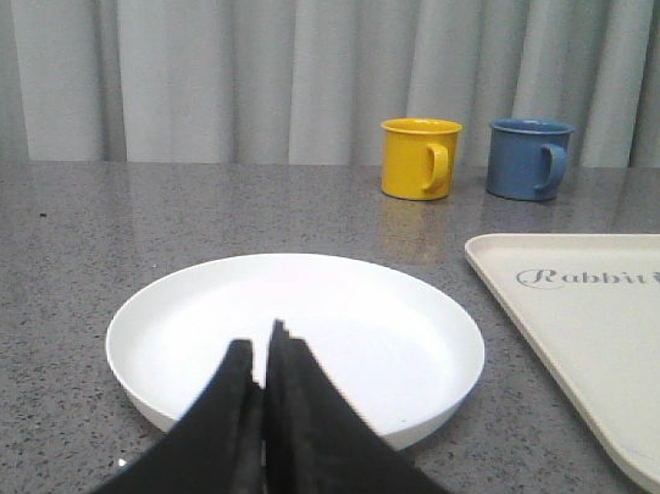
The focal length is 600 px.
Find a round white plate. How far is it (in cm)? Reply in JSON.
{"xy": [367, 333], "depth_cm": 33.2}
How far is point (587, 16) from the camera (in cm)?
67.2
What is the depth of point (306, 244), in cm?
47.1
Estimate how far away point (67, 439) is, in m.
0.251
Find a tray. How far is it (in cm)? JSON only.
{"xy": [587, 310], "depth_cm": 35.2}
